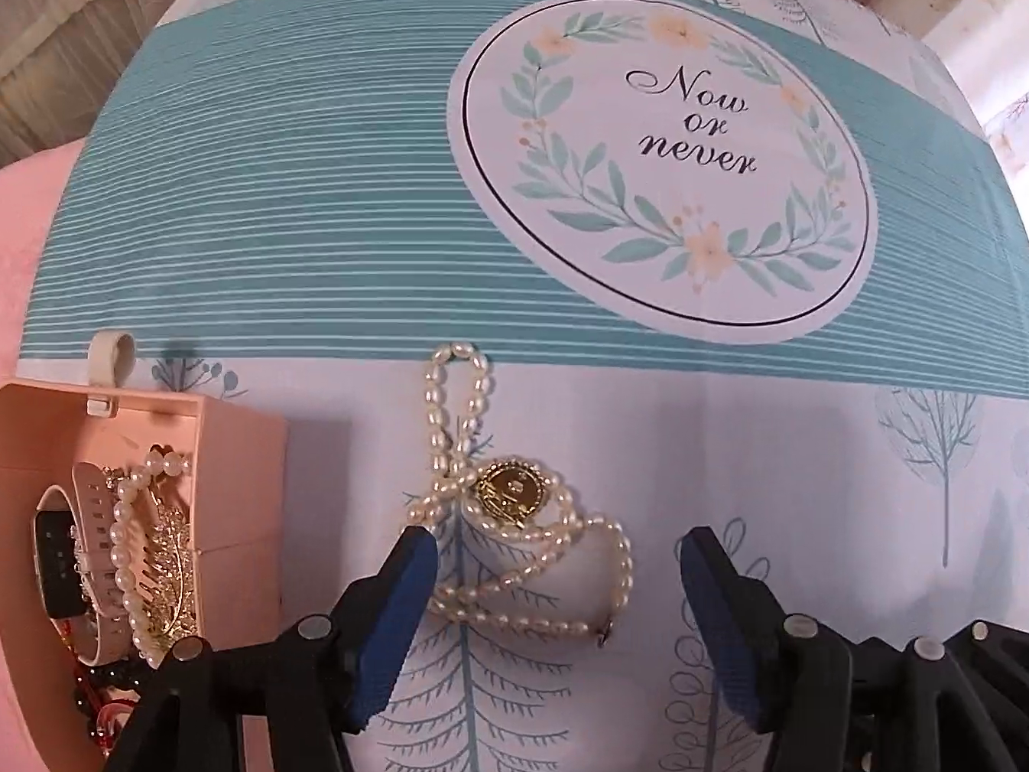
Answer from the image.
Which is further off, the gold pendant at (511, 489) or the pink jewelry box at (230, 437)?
gold pendant

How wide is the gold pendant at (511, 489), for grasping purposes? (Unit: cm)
2.0

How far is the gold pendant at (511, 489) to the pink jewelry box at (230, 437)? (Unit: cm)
8.2

